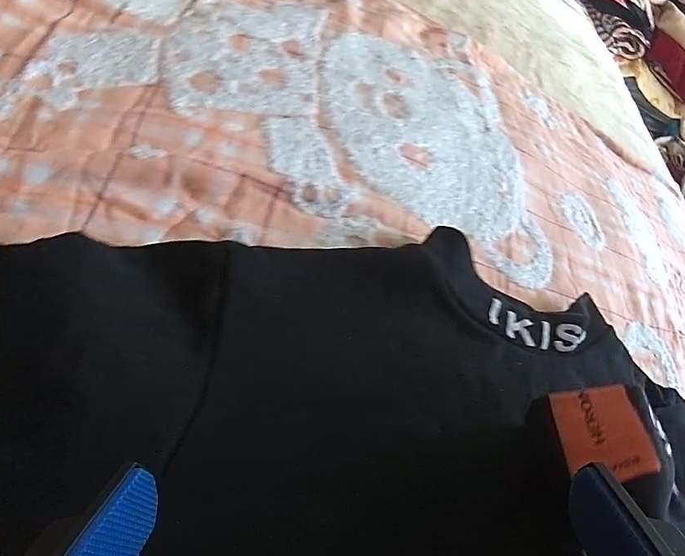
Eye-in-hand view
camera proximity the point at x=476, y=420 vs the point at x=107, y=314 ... The point at x=107, y=314.
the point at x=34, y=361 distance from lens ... 136 mm.
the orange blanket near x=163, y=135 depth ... 239 mm.
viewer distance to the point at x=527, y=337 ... 278 mm.
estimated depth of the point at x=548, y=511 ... 211 mm.
